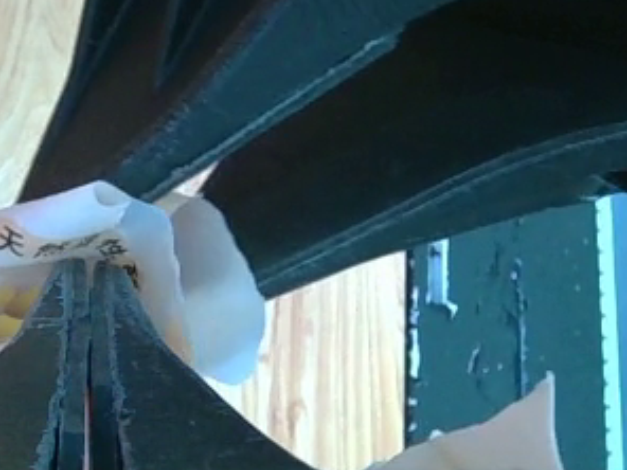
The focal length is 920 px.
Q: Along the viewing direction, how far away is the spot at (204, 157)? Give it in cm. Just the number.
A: 13.1
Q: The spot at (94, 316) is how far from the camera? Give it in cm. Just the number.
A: 12.2
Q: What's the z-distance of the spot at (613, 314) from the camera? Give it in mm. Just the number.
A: 508
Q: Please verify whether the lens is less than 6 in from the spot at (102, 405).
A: Yes.
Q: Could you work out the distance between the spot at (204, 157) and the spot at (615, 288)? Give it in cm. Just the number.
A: 41.7
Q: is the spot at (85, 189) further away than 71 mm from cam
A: Yes.
